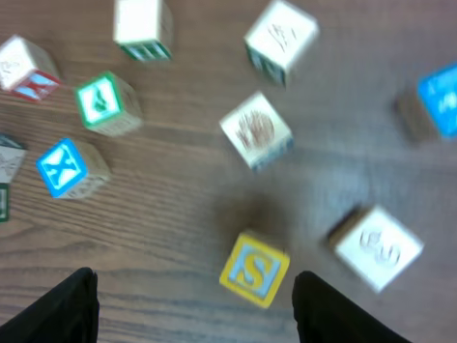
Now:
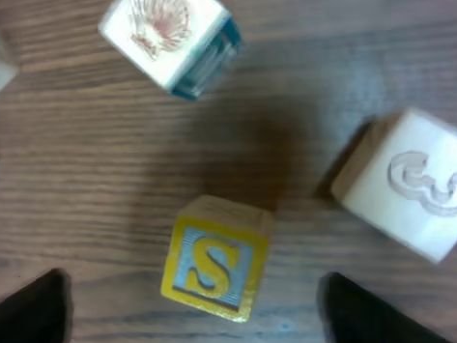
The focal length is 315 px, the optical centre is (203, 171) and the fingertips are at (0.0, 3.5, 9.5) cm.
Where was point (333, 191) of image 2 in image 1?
[329, 242]
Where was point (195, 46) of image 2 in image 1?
[270, 148]
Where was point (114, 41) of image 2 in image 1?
[226, 132]
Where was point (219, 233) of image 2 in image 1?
[262, 251]
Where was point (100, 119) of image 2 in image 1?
[192, 167]
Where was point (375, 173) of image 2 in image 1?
[353, 237]
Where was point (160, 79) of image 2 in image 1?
[248, 159]
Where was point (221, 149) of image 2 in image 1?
[266, 203]
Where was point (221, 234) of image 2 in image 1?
[264, 252]
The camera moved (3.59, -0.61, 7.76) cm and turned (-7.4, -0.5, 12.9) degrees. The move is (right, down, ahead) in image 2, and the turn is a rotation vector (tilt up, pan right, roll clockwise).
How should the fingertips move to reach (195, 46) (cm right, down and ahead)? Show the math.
Match in image 1: (270, 148)
Lens distortion: small
Corrected for the turn = (270, 148) rotated by (7.4, 0.5, -12.9) degrees = (263, 92)
Shift in x = 263 − 195 = 68 px
Pixels from centre = 263 − 203 = 60 px
Depth = (focal length × move right − pixels from centre × move ahead) ÷ shift = (315 × 3.59 − 60 × 7.76) ÷ 68 = (1130.85 − 465.6) ÷ 68 = 665.25 ÷ 68 = 9.8 cm
Right of the camera = (x − centre x) × depth ÷ focal length = (195 − 203) × 9.8 ÷ 315 = -0.2 cm
Down from the camera = (y − centre y) × depth ÷ focal length = (46 − 171) × 9.8 ÷ 315 = -3.9 cm
From the fingertips = (right, down, depth) − fingertips = (-0.2, -3.9, 9.8) − (0.0, 3.5, 9.5) = (-0.2, -7.4, 0.3) cm
Between the fingers? no
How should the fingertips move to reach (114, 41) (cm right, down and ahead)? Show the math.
Match in image 1: (226, 132)
Lens distortion: small
Corrected for the turn = (226, 132) rotated by (7.4, 0.5, -12.9) degrees = (215, 85)
Shift in x = 215 − 114 = 101 px
Pixels from centre = 215 − 203 = 12 px
Depth = (focal length × move right − pixels from centre × move ahead) ÷ shift = (315 × 3.59 − 12 × 7.76) ÷ 101 = (1130.85 − 93.12) ÷ 101 = 1037.73 ÷ 101 = 10.3 cm
Right of the camera = (x − centre x) × depth ÷ focal length = (114 − 203) × 10.3 ÷ 315 = -2.9 cm
Down from the camera = (y − centre y) × depth ÷ focal length = (41 − 171) × 10.3 ÷ 315 = -4.3 cm
From the fingertips = (right, down, depth) − fingertips = (-2.9, -4.3, 10.3) − (0.0, 3.5, 9.5) = (-2.9, -7.8, 0.8) cm
Between the fingers? no
